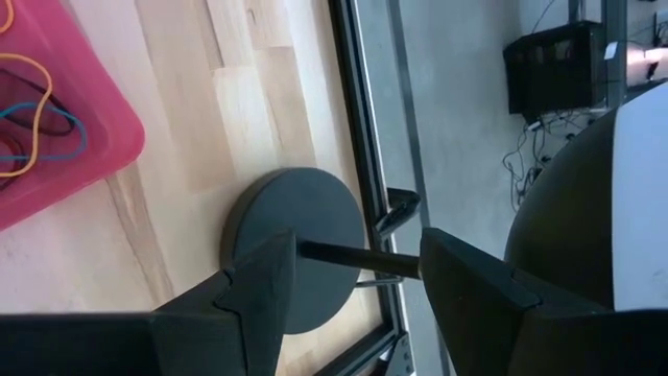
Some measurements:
Input: How far are you from the pink bin at (43, 37)? Measure from the fingertips.
Output: 25.1 centimetres in a straight line.
